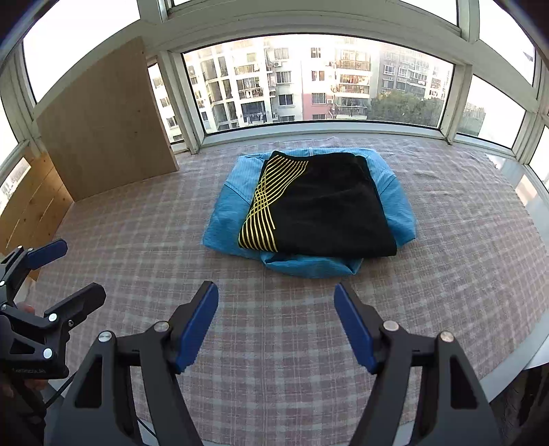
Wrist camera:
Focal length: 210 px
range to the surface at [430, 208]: 37.0 cm
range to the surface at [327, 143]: 52.9 cm
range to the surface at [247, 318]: 28.9 cm
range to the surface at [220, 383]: 23.0 cm
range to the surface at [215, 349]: 26.2 cm
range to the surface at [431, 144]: 52.2 cm
